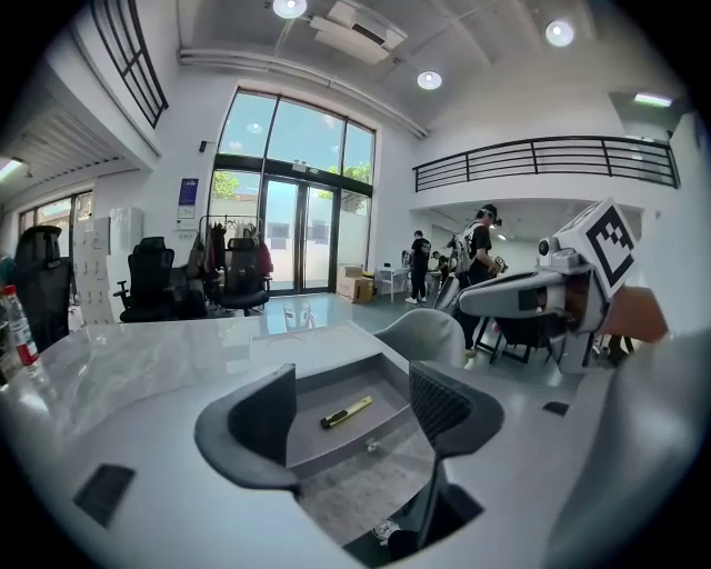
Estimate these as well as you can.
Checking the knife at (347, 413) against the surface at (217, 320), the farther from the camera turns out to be the surface at (217, 320).
